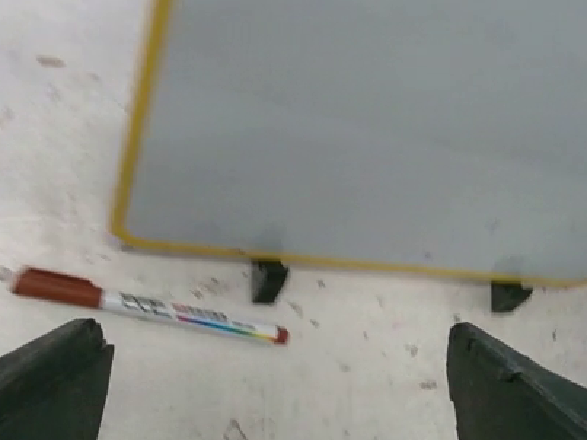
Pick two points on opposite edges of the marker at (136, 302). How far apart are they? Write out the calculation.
Physical size ~ 14.1 cm
Edge pixels: (15, 279), (288, 332)
Size in pixels = sqrt((288 - 15)**2 + (332 - 279)**2) = 278 px
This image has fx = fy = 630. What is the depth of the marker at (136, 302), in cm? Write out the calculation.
Distance from the camera = focal length * physical size / size in pixels = 630 * 14.1 / 278 = 32.0 cm
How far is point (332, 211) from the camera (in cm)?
30.2
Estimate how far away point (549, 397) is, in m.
0.096
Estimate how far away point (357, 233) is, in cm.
32.3
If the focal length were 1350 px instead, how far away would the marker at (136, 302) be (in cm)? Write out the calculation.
Distance from the camera = focal length * physical size / size in pixels = 1350 * 14.1 / 278 = 68.5 cm
